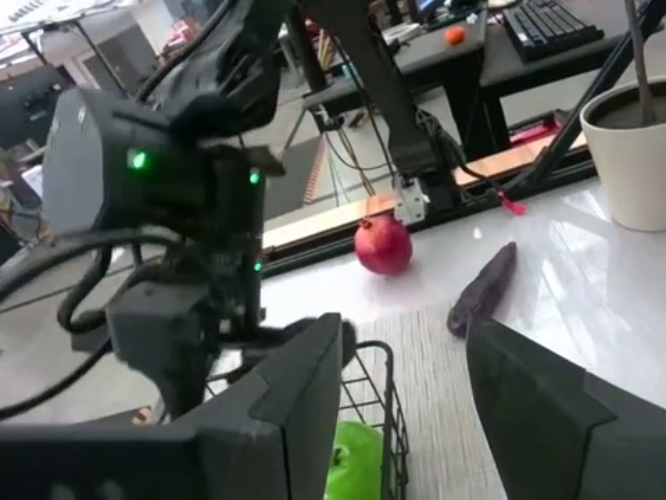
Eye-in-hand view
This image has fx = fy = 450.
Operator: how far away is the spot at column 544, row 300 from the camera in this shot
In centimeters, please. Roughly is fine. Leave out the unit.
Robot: 47
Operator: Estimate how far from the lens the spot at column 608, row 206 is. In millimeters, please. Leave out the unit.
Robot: 521
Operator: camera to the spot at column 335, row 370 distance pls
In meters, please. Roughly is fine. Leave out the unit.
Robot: 0.09
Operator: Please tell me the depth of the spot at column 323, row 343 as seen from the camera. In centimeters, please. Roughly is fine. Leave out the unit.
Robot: 9
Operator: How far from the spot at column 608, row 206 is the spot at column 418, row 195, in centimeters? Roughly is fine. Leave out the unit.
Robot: 28
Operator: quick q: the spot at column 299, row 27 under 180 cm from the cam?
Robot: yes
